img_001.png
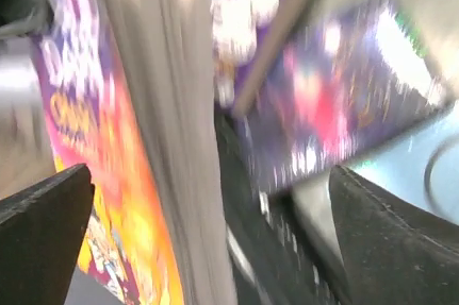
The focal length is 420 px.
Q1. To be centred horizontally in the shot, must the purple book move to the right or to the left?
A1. left

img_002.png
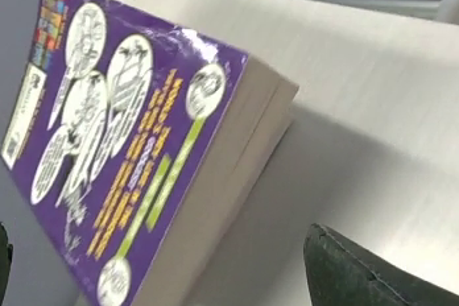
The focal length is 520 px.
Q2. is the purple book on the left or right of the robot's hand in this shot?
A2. left

